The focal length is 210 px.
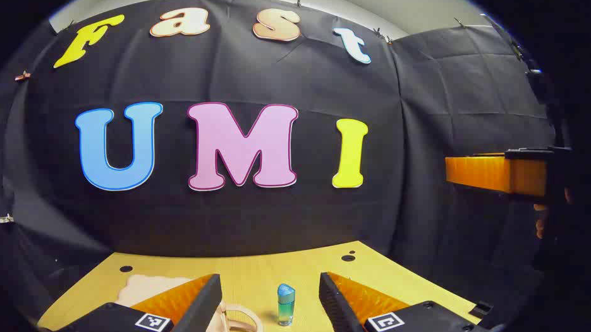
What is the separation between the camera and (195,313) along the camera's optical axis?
66mm

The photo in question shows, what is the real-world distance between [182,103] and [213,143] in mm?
181

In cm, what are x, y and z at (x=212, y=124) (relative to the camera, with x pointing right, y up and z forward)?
(-24.9, 14.9, 57.2)

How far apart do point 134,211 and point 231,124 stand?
475 mm

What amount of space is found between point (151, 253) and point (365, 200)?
87.5 cm

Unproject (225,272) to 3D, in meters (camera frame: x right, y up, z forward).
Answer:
(-0.211, -0.374, 0.518)

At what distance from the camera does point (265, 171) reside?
0.646m

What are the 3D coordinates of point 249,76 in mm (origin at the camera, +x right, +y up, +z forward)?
(-141, 345, 603)

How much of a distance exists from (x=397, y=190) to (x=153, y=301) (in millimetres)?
969

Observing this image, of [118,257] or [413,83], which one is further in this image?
[413,83]

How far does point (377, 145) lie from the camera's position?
0.808 meters

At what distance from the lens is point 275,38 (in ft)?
2.060

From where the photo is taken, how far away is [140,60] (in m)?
0.435

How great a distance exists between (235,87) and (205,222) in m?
0.517

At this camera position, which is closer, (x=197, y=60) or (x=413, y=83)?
(x=197, y=60)

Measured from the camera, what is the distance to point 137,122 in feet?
1.552

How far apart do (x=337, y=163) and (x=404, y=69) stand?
2.337 feet

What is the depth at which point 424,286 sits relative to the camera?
43.5cm

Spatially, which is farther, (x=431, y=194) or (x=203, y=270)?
(x=431, y=194)

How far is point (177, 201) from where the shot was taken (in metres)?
0.561

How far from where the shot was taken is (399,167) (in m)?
0.856
